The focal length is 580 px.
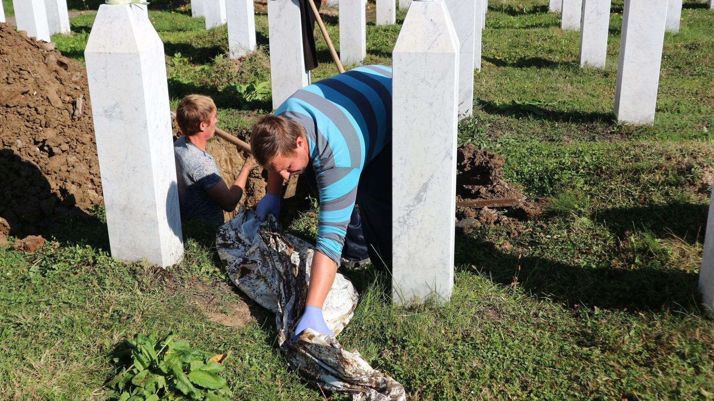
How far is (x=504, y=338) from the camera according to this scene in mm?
3127

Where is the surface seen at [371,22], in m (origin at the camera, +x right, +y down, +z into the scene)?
(0.35, -4.34, 14.23)

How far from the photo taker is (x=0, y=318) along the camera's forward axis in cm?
319

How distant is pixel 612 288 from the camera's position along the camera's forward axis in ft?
11.6

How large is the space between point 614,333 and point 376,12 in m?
11.6

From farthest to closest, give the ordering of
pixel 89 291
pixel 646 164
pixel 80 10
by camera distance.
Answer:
pixel 80 10 → pixel 646 164 → pixel 89 291

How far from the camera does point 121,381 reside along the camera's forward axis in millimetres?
2836

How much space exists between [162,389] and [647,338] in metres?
2.47

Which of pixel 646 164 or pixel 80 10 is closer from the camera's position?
pixel 646 164

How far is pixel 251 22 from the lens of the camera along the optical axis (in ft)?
30.6

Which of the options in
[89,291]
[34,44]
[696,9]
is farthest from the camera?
[696,9]

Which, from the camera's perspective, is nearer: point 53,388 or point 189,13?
point 53,388

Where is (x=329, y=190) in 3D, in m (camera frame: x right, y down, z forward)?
(-0.14, -0.05, 3.07)

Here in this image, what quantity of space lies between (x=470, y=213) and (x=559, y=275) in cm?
107

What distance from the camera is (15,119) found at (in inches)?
209

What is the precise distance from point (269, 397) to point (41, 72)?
15.5 feet

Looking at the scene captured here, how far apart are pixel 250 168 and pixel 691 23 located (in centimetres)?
1229

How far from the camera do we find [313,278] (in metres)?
3.07

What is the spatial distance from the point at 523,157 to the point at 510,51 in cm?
581

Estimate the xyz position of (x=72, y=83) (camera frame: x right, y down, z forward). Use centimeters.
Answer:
(-299, -123, 613)

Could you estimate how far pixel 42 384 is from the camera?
110 inches

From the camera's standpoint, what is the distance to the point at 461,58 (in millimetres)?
6695

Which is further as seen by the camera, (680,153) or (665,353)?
(680,153)
